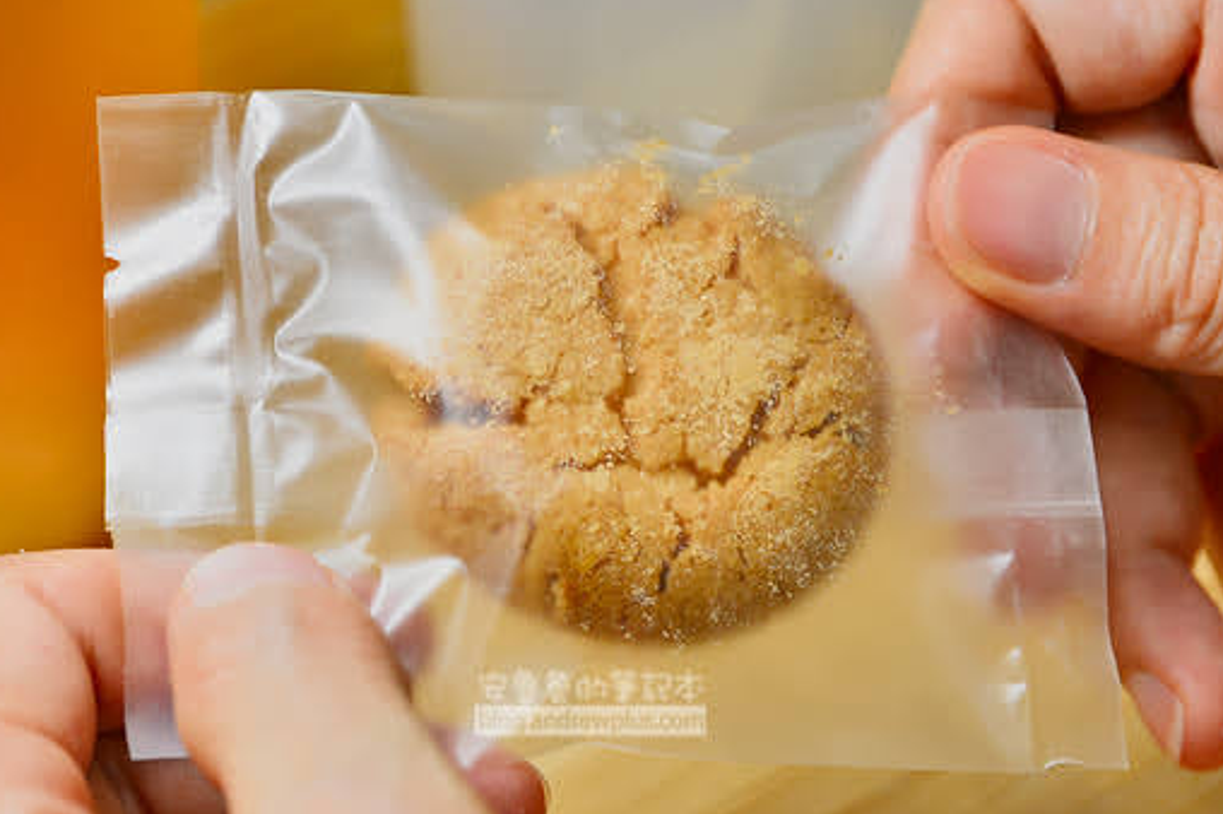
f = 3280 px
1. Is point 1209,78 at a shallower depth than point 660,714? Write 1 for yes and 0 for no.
0
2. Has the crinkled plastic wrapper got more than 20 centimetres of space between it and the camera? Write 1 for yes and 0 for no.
1
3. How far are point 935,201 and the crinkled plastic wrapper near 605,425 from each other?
Best guess: 4.0 centimetres.
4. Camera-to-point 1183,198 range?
Close to 29.9 centimetres.
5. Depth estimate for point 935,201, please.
Close to 30.1 centimetres.
